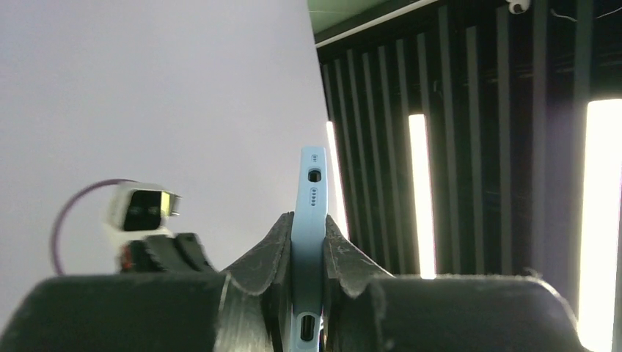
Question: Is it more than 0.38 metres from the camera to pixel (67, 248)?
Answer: yes

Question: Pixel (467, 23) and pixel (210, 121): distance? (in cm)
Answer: 156.8 centimetres

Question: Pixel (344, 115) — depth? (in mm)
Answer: 2603 millimetres

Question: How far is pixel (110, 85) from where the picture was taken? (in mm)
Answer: 630 millimetres

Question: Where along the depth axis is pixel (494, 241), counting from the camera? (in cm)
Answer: 184.6 centimetres

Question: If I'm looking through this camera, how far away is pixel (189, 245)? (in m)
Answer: 0.287 metres

